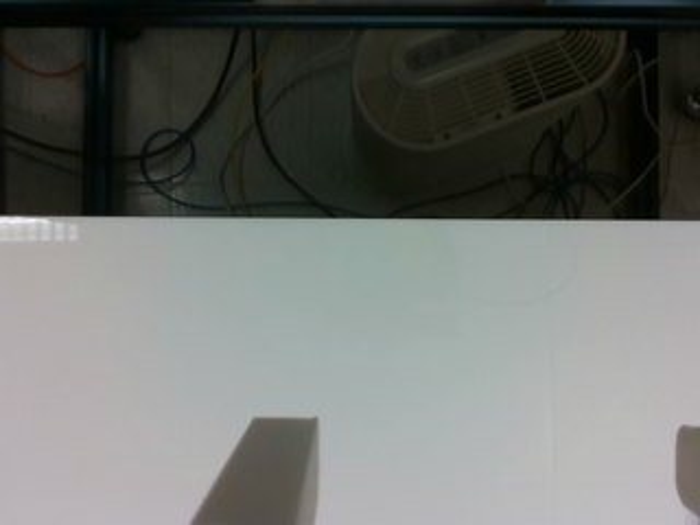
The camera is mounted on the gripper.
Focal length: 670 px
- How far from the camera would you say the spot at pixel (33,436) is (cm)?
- Approx. 45.2 cm
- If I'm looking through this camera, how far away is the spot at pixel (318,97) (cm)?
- Approx. 143.3 cm
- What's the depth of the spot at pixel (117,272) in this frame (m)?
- Approx. 0.456 m
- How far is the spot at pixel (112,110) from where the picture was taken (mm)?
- Approx. 1438 mm
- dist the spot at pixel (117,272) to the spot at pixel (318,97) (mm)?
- Approx. 1044 mm
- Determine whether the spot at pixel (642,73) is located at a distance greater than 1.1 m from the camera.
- Yes
